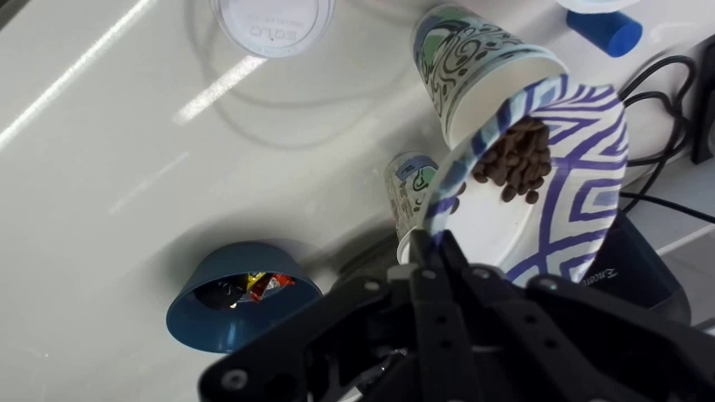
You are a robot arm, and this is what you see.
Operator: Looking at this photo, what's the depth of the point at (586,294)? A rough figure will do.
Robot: roughly 5 in
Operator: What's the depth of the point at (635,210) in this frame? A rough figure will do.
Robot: roughly 23 in
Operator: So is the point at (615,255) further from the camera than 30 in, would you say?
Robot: nope
